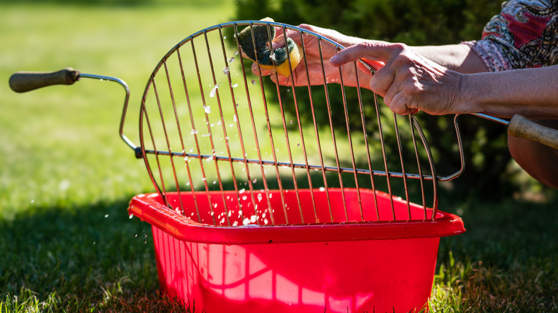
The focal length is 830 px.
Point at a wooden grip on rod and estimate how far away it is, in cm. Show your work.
Pixel: (42, 79)
Edges: (9, 83), (79, 75)
Apparent size = sqrt((79 - 9)**2 + (83 - 75)**2) = 70 px
True size ~ 10.5 cm
Depth = focal length * true size / apparent size = 830 * 10.5 / 70 = 124.5 cm
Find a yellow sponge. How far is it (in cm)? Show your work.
Pixel: (265, 51)
Edges: (240, 32), (296, 65)
Apparent size = sqrt((296 - 240)**2 + (65 - 32)**2) = 65 px
True size ~ 9.0 cm
Depth = focal length * true size / apparent size = 830 * 9.0 / 65 = 114.9 cm
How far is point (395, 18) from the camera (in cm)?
171.4
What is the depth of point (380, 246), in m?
1.101
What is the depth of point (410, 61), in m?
1.064
